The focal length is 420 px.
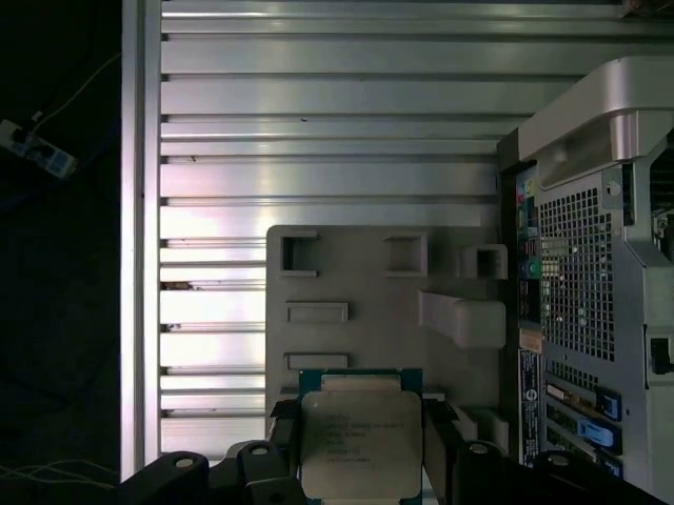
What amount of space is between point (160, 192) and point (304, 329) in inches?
7.41

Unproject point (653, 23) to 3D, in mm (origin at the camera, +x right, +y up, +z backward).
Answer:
(312, 231, -407)

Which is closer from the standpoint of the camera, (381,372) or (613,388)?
(381,372)

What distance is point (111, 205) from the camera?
3.925 ft

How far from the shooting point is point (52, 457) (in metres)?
1.19

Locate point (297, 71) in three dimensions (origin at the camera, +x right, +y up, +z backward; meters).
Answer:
(-0.038, 0.179, -0.397)

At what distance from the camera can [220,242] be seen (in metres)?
0.39

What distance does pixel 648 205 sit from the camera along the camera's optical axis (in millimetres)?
243

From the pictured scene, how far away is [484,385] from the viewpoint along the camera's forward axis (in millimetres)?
386

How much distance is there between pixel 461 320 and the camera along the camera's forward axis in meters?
0.25

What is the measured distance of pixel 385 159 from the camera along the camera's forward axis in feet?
1.30

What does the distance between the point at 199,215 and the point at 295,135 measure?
0.387ft

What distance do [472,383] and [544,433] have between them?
0.244 feet

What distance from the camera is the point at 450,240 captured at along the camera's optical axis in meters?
0.39

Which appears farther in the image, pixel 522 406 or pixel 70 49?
pixel 70 49

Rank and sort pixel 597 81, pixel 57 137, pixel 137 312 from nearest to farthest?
pixel 597 81 < pixel 137 312 < pixel 57 137

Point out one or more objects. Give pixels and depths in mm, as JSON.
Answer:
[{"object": "grey fixture tray", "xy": [358, 282], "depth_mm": 386}, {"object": "cpu", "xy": [360, 445], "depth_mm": 142}]

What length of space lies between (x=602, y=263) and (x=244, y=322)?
0.29 metres
